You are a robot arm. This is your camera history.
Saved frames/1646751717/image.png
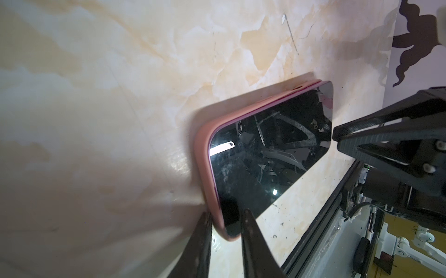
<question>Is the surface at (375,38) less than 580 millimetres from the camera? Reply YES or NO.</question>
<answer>YES</answer>
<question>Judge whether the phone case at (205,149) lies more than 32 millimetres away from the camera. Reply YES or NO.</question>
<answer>YES</answer>
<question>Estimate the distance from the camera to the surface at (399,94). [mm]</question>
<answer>487 millimetres</answer>
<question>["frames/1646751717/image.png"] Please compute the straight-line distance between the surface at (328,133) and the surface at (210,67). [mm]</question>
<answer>135 millimetres</answer>
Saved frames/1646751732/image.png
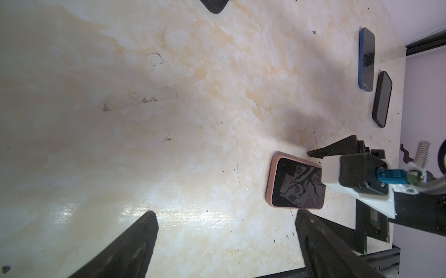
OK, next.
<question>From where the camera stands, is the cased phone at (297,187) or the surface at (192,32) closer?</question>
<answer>the surface at (192,32)</answer>
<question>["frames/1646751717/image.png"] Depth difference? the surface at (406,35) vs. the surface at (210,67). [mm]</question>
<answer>358 millimetres</answer>
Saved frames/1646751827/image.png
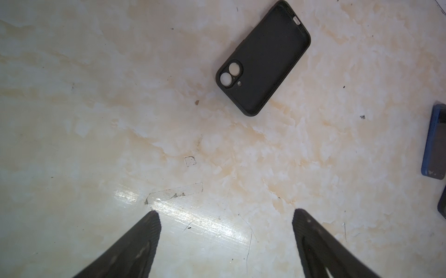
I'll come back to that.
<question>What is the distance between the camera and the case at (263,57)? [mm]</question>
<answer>216 millimetres</answer>
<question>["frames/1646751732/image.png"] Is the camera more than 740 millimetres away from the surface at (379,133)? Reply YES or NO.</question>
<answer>NO</answer>
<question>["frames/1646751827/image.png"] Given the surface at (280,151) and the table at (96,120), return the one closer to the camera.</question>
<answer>the table at (96,120)</answer>
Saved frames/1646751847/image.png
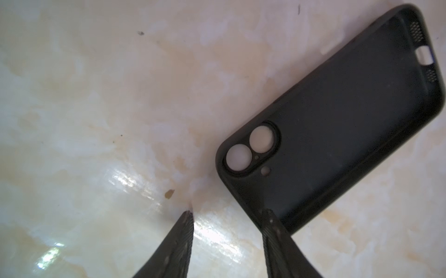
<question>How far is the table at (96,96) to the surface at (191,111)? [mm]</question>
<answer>50 millimetres</answer>
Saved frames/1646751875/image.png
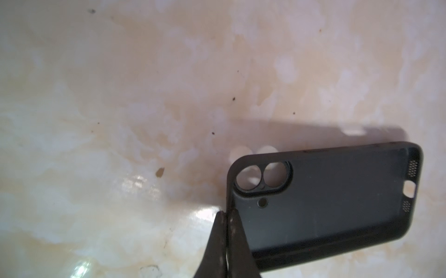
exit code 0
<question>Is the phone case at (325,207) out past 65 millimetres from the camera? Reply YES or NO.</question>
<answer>YES</answer>
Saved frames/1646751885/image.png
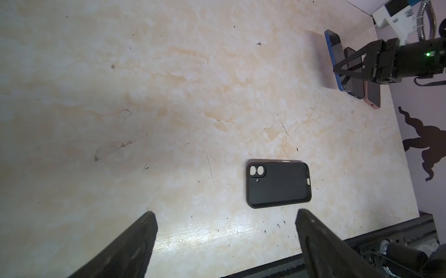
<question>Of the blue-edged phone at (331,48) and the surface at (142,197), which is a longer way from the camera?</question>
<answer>the blue-edged phone at (331,48)</answer>
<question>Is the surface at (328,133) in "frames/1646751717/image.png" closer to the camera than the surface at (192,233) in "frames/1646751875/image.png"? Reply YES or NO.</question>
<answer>NO</answer>
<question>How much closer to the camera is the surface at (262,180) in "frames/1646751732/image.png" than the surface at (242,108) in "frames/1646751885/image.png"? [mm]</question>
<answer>69 millimetres</answer>
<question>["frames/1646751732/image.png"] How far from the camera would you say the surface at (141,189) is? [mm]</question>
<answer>156 millimetres</answer>
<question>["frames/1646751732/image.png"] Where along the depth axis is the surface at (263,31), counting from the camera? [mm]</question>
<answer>238 millimetres</answer>
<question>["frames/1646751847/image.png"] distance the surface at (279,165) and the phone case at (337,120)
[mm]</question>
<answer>46 millimetres</answer>
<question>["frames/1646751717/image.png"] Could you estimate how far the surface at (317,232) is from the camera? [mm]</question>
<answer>239 millimetres</answer>
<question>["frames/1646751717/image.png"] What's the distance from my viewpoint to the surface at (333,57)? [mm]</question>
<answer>186 millimetres</answer>
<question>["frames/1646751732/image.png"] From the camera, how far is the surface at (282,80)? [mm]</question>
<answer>258 millimetres</answer>
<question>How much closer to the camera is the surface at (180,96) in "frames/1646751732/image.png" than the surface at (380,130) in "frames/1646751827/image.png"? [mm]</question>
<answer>113 millimetres</answer>
